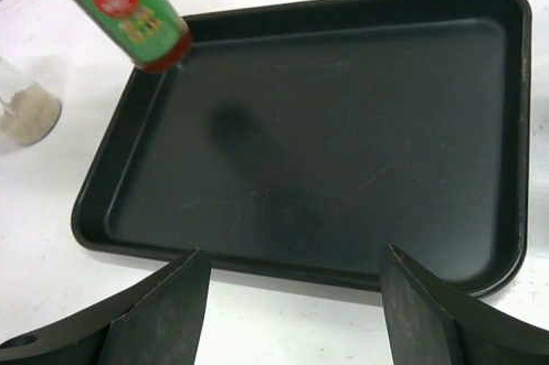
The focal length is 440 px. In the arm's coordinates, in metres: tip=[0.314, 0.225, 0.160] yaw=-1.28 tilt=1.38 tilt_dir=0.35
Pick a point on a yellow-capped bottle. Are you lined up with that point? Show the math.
Yellow-capped bottle: at (129, 4)
Where the gripper would land if it went straight down: (377, 335)
Gap right in the image ≈ -0.127 m
Gap up in the image ≈ 0.209 m
Image right, in the arm's axes = (cos(yaw), sin(yaw)) = (cos(-1.28), sin(-1.28)) = (0.287, -0.958)
Image up, in the arm's axes = (-sin(yaw), cos(yaw)) = (0.958, 0.287)
Move = gap right × image right + gap up × image up = -0.127 × (0.287, -0.958) + 0.209 × (0.958, 0.287) = (0.164, 0.182) m
New position = tip + move = (0.314, 0.225) + (0.164, 0.182) = (0.478, 0.407) m
Distance to move = √(0.164² + 0.182²) = 0.245 m
Lined up (within 0.02 m)? 0.245 ≥ 0.02, so no
